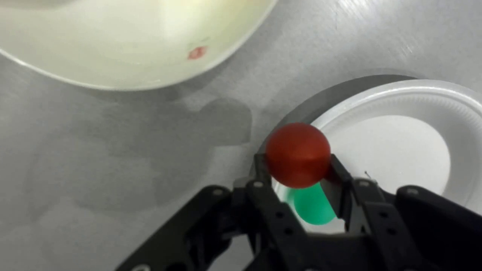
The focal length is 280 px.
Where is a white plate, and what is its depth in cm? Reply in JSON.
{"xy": [402, 130], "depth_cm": 25.0}
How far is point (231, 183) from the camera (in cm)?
26.2
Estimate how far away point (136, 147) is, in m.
0.239
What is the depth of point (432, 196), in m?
0.116
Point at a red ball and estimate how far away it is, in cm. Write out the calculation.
Pixel: (298, 153)
Edge pixels: (298, 122), (298, 188)
Apparent span = 188 - 122 = 66 px
True span ≈ 3.8 cm
Distance from the camera = focal length * true span / apparent span = 280 * 3.8 / 66 = 16.1 cm
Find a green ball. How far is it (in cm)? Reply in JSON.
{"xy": [313, 208], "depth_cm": 24.2}
